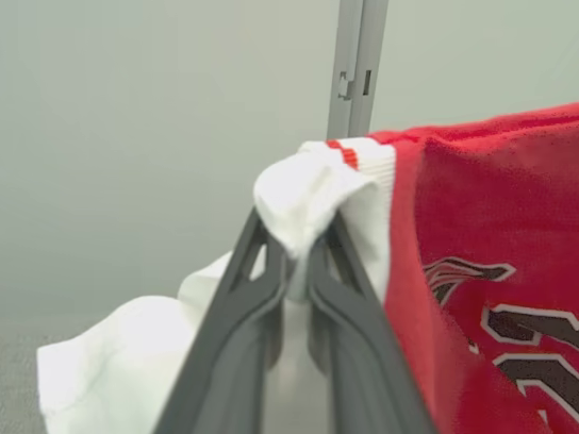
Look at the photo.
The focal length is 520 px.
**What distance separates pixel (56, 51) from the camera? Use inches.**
21.6 inches

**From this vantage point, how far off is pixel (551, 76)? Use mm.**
746 millimetres

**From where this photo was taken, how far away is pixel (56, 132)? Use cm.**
58.7 centimetres

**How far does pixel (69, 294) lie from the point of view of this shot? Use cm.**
68.2 centimetres

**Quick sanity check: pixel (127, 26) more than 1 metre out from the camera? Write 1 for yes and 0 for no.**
0

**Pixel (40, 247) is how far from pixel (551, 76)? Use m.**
0.739 metres

